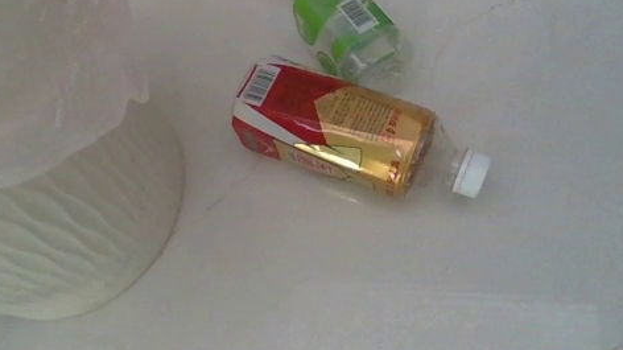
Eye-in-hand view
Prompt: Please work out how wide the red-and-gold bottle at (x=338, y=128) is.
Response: 0.064 metres

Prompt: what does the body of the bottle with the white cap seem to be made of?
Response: clear plastic

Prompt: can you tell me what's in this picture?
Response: two plastic bottles, one with a red and gold label and one with a green label, are lying on a pale surface next to a whitish rounded container with plastic film over it.

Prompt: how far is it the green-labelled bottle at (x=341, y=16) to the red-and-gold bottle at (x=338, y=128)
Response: 0.102 metres

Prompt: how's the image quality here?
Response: it's a bit soft and hazy, with some glare on the shiny label.

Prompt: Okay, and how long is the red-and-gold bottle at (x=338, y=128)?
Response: 0.180 metres

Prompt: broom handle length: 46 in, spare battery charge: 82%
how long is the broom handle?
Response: the broom handle is 46 in long.

